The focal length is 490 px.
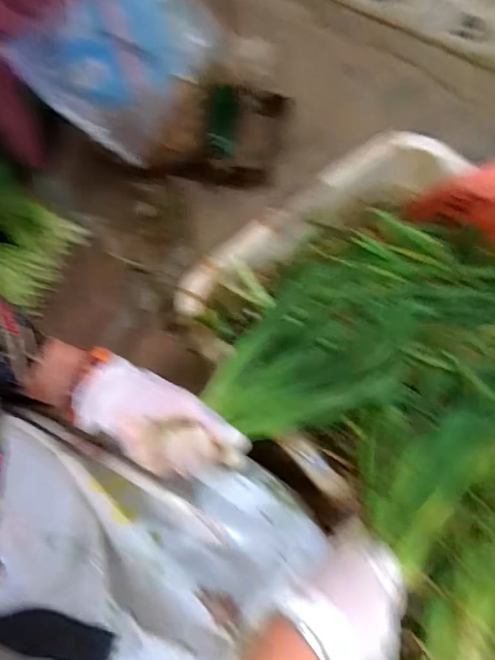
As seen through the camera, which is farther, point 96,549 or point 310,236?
point 310,236

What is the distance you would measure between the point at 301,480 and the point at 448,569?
0.19 meters

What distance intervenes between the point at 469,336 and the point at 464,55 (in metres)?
1.05

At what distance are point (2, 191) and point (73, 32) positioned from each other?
338 mm

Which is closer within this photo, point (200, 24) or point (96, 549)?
point (96, 549)

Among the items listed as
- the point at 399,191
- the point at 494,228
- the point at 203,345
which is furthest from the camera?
the point at 399,191

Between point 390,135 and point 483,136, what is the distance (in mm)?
698

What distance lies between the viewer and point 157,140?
43.55 inches

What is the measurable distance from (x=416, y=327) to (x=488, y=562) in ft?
1.12

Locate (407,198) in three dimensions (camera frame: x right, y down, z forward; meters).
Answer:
(0.271, -0.223, 0.842)

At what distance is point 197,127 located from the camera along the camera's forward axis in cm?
109.9

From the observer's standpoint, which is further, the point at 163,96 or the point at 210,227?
the point at 210,227

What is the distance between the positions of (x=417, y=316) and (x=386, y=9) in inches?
48.53

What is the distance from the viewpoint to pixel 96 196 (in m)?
1.16

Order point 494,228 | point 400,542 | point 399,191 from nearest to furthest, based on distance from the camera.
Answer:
point 400,542 → point 494,228 → point 399,191

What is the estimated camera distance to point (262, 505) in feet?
1.67

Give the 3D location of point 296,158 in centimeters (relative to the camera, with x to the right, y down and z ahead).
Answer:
(12.4, -42.9, 124.9)

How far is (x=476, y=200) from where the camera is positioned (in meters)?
0.75

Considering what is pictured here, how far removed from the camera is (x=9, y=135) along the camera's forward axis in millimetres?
1068

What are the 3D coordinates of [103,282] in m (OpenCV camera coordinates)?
(-0.311, -0.102, 1.060)

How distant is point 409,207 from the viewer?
864 mm

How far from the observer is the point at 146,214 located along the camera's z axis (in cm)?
117.8

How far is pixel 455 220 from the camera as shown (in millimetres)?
778
